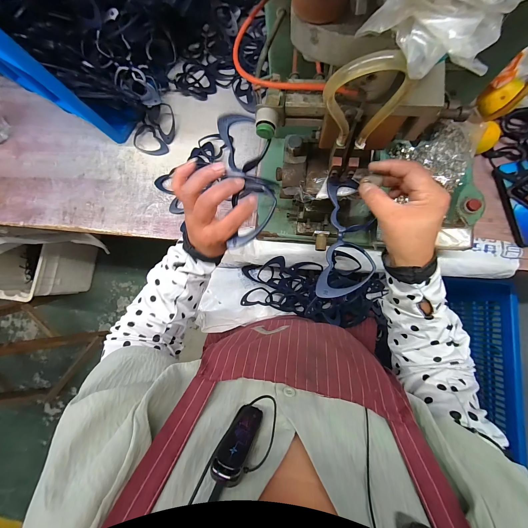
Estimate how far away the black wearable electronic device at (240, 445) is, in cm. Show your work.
Edges: (251, 404), (220, 483)
Real span ≈ 7.1 cm
Span in pixels = √((251 - 220)² + (483 - 404)²) = 85 px
Focal length ≈ 240 px
Depth = focal length × real span / span in pixels = 240 × 7.1 / 85 = 20.0 cm
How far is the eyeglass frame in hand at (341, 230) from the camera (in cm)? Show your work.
Edges: (351, 178), (338, 297)
Real span ≈ 14.1 cm
Span in pixels = √((351 - 338)² + (297 - 178)²) = 120 px
Depth = focal length × real span / span in pixels = 240 × 14.1 / 120 = 28.2 cm
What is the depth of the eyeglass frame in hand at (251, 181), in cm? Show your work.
Edges: (235, 113), (246, 244)
Real span ≈ 14.3 cm
Span in pixels = √((246 - 235)² + (244 - 113)²) = 131 px
Depth = focal length × real span / span in pixels = 240 × 14.3 / 131 = 26.2 cm
